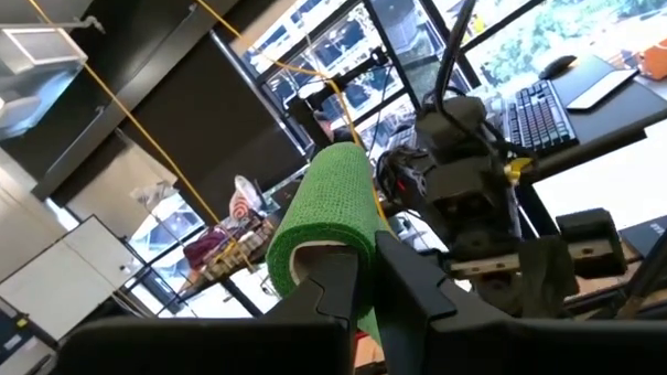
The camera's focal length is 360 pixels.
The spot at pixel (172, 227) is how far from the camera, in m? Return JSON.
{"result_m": 4.05}

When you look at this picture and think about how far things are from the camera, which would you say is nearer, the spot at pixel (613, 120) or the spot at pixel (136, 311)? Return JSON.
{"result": "spot at pixel (613, 120)"}

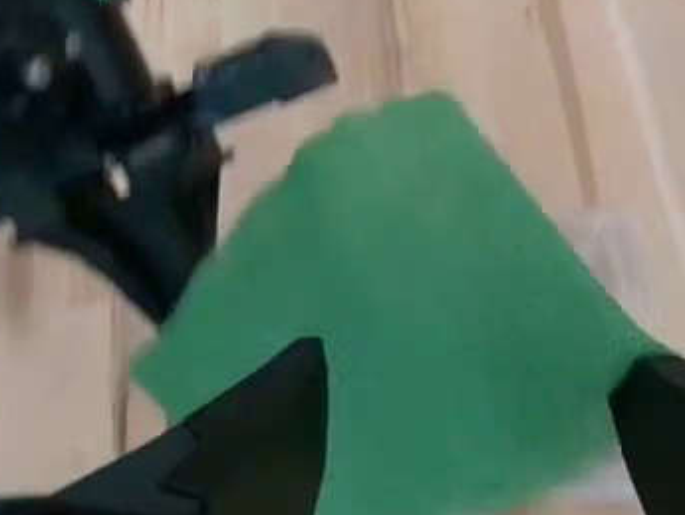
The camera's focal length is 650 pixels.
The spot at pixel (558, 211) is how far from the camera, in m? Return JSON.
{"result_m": 0.37}

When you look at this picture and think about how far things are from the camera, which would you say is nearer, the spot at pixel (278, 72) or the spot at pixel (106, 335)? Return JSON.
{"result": "spot at pixel (278, 72)"}

